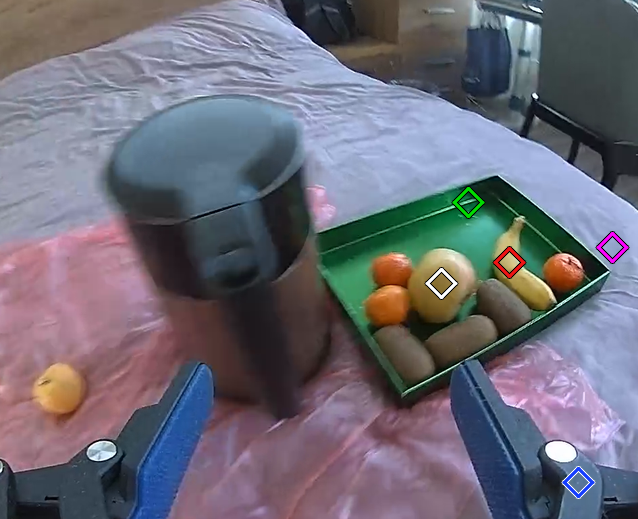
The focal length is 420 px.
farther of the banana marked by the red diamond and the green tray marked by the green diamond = green tray
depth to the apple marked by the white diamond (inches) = 15
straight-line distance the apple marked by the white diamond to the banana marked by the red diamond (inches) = 4
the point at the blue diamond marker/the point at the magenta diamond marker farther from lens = point at the magenta diamond marker
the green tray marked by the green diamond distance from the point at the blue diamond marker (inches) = 21
